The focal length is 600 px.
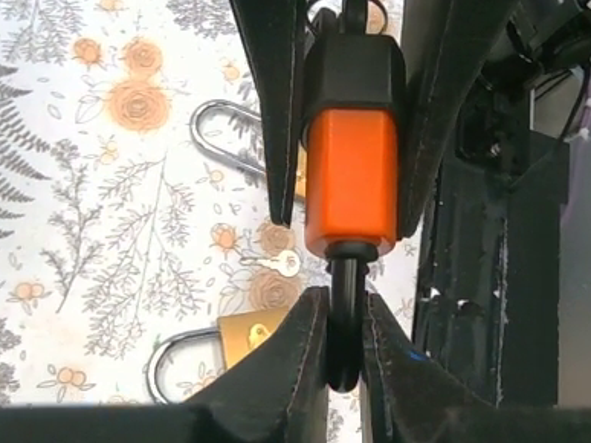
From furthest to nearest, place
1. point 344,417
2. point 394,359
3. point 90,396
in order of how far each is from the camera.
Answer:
point 344,417 > point 90,396 > point 394,359

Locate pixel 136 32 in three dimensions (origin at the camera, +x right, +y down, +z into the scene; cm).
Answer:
(-12.1, -14.5, 47.3)

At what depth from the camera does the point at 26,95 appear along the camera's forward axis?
1.435 ft

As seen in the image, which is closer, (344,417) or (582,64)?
(344,417)

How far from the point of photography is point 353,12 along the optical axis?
13.7 cm

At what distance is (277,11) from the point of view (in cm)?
11.3

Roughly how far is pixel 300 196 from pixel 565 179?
0.843 ft

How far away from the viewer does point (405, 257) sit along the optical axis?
18.39 inches

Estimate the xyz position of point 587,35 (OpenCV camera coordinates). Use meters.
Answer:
(0.217, -0.138, 0.427)

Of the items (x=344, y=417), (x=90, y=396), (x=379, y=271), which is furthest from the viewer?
(x=379, y=271)

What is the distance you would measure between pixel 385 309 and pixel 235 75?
385 millimetres

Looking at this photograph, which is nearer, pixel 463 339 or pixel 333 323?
pixel 333 323

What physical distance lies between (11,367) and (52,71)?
20.9cm

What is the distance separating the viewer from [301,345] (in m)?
0.104

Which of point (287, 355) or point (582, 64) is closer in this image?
point (287, 355)

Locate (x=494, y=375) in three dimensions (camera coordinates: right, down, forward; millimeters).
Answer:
(156, 120, 455)

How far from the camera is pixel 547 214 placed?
513mm

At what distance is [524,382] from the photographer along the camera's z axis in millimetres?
457

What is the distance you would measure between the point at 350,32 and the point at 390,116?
0.082ft

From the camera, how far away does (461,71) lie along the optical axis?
11.8cm

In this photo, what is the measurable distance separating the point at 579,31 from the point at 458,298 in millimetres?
221

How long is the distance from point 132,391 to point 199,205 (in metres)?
0.135

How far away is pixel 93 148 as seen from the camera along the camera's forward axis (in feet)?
1.432
